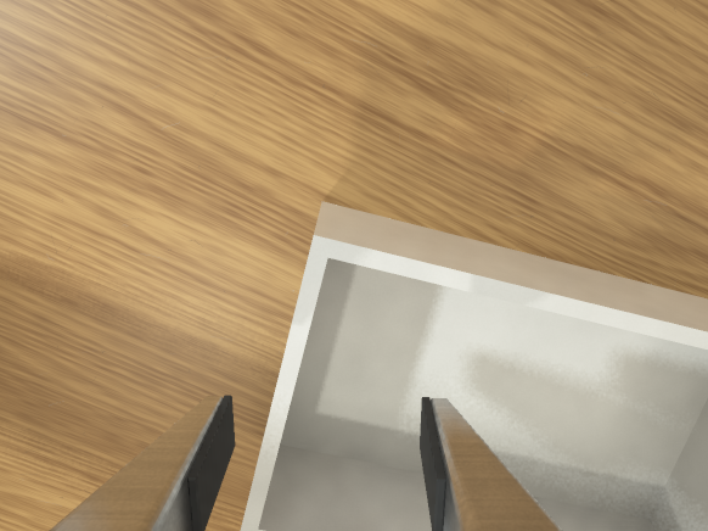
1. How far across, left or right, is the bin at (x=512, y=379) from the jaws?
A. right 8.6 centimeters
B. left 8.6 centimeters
A
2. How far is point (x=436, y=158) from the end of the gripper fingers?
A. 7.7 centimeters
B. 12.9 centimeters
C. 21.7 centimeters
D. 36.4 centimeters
B
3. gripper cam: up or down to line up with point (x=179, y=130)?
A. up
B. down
A
